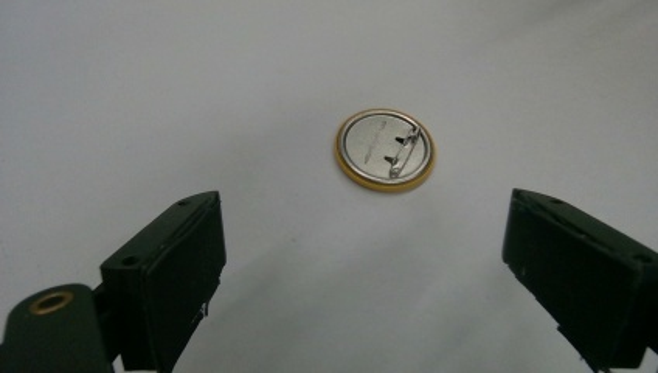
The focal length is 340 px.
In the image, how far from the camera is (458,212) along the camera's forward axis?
136mm

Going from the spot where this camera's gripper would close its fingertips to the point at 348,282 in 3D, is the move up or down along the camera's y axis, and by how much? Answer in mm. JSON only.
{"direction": "down", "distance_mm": 27}

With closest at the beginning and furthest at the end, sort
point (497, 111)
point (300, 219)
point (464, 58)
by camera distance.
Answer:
1. point (300, 219)
2. point (497, 111)
3. point (464, 58)

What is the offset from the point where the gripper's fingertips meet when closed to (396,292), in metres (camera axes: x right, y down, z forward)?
(0.014, 0.030, 0.006)

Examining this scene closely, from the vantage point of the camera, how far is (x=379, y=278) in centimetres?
12.2

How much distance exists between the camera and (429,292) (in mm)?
120

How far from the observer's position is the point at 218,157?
0.149 m

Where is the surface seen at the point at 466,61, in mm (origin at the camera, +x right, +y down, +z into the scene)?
(76, -69, 185)

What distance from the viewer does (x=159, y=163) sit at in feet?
0.480

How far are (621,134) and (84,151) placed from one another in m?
0.250

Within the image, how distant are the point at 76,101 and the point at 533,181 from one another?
21.7 centimetres

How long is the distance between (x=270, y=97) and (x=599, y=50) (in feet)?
0.624

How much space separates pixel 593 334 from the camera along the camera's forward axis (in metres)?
0.062

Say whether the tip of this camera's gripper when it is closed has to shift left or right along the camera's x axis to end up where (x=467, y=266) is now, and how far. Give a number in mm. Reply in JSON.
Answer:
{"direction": "right", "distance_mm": 42}

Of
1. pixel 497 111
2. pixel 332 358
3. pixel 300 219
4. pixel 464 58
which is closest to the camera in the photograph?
pixel 332 358

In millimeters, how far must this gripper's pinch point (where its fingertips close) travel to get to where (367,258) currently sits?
23

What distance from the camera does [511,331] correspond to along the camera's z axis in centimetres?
11.3

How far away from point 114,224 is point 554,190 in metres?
0.181

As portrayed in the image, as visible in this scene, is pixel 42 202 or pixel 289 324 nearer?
pixel 289 324

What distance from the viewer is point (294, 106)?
6.50 inches

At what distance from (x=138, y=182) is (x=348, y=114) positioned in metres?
0.098

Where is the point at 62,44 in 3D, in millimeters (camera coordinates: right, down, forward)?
(-150, -80, 188)

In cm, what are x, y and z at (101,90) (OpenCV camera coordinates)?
(-11.5, -4.8, 16.9)

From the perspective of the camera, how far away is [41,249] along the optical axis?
12.6 cm

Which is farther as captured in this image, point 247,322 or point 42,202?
point 42,202

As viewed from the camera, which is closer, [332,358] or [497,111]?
[332,358]

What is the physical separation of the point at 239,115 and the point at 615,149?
0.579 feet
